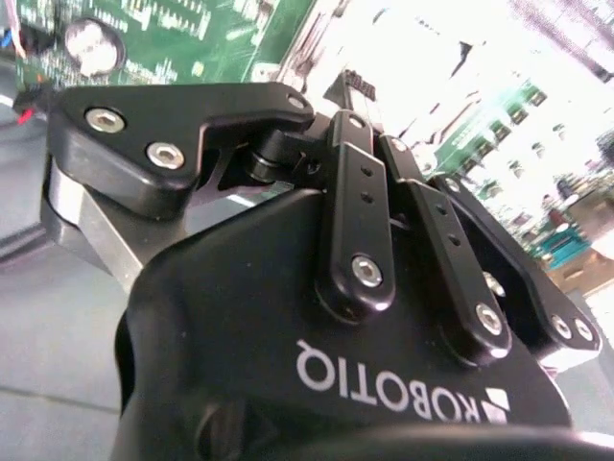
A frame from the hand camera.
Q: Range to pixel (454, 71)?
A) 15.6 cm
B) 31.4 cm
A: A)
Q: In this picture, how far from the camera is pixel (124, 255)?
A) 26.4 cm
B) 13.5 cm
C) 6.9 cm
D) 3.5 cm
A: C)
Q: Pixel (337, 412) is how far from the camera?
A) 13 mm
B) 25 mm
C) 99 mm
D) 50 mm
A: D)
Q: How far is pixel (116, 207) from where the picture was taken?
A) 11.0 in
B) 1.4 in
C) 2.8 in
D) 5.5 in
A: C)
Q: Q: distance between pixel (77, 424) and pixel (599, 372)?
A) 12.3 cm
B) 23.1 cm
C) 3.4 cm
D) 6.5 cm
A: B)
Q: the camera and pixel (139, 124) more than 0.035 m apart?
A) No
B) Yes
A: B)
